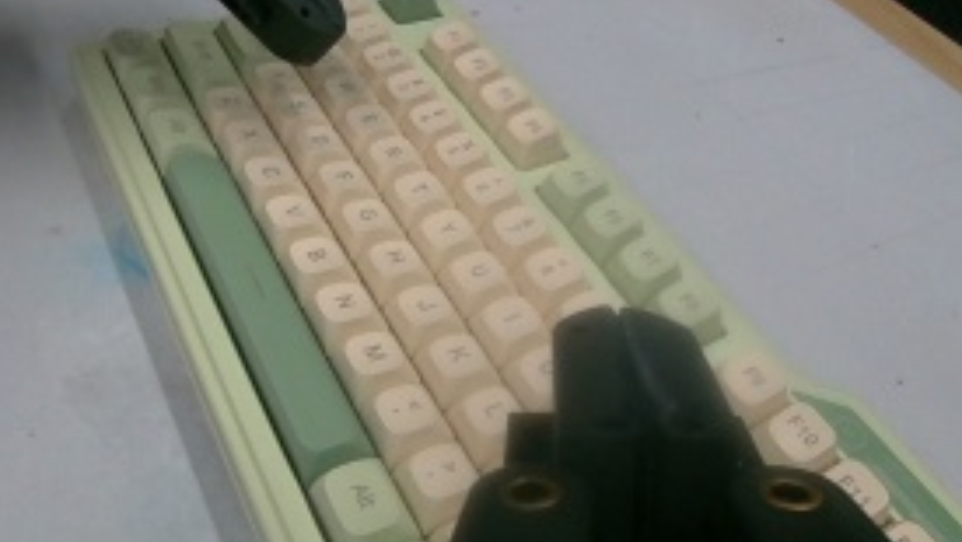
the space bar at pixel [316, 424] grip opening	0.7 inches
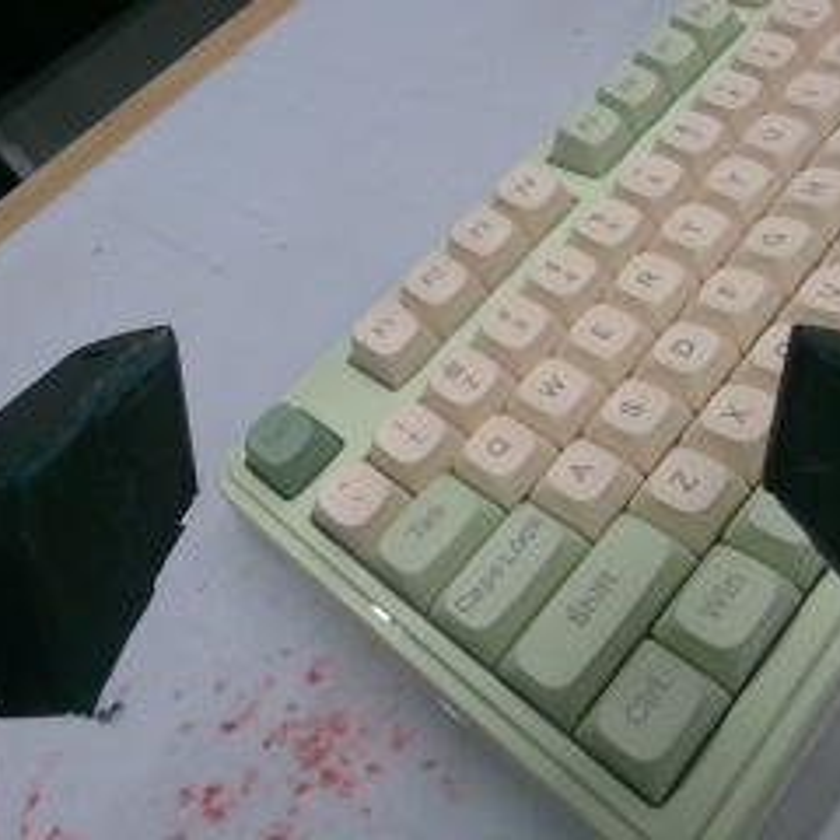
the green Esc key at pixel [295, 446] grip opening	0.8 inches
